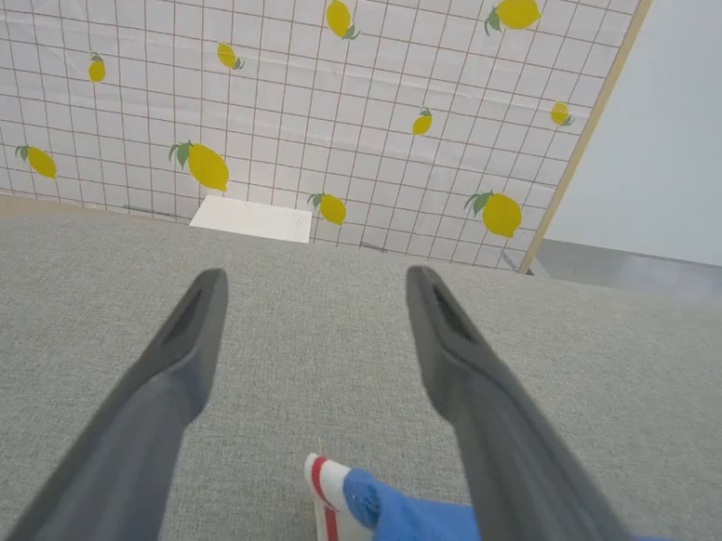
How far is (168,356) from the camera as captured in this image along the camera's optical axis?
78 millimetres

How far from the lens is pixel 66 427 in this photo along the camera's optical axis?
208 mm

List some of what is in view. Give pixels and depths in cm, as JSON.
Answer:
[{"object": "lemon-patterned wall panel", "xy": [262, 71], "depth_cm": 76.2}]

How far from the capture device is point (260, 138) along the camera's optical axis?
0.83m

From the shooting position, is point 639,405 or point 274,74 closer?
point 639,405

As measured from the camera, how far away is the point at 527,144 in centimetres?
87.2

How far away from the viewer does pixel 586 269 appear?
124.7 cm

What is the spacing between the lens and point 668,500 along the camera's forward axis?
0.833ft

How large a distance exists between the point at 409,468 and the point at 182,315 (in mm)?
180

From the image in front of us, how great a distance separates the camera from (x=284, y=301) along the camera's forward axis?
0.32 meters

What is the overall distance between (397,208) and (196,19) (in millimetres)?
509

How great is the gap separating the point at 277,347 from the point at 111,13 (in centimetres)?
73.1

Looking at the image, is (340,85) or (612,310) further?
(340,85)

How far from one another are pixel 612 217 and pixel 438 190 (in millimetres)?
527

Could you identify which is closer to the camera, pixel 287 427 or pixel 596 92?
pixel 287 427

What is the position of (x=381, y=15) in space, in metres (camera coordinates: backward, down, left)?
(-0.728, -0.420, -0.035)

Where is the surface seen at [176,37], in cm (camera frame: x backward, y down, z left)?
(-71.8, -40.2, 31.4)

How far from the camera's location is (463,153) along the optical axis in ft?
2.87
